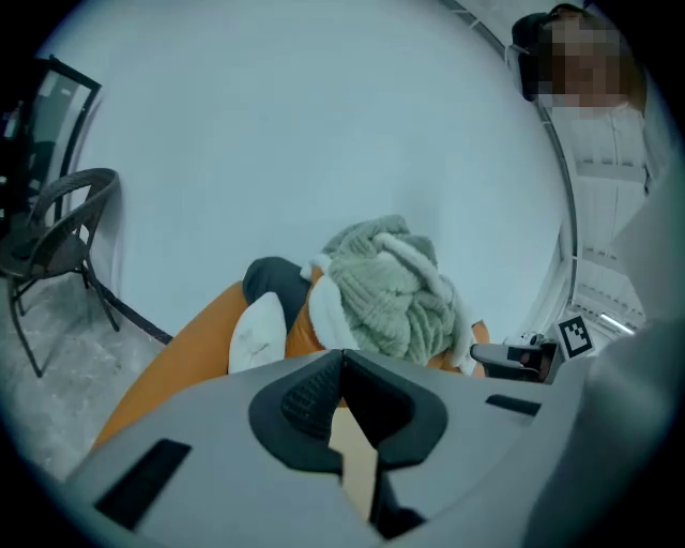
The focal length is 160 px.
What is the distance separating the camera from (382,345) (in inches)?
13.06

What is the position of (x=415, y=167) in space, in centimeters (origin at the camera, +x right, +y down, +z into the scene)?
(28.6, -38.8, 50.4)

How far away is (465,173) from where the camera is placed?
539mm

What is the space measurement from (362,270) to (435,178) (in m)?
0.53

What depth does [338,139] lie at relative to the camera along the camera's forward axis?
0.44 meters

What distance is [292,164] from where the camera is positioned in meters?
0.44

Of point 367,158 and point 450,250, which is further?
point 450,250

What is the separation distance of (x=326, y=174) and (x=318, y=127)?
0.17m

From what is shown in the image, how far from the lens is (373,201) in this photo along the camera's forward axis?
20.34 inches

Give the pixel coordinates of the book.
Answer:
(359, 463)

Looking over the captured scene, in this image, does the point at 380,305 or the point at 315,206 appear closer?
the point at 380,305

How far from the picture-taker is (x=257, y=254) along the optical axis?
50.7 centimetres

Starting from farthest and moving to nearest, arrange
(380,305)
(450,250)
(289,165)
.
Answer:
1. (450,250)
2. (289,165)
3. (380,305)

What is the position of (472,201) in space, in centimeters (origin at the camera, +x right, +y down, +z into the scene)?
(61.5, -32.1, 57.9)

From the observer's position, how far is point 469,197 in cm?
57.2

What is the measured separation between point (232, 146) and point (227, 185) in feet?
0.45

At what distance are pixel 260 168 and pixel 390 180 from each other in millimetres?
433

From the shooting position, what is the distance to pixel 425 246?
1.278 feet
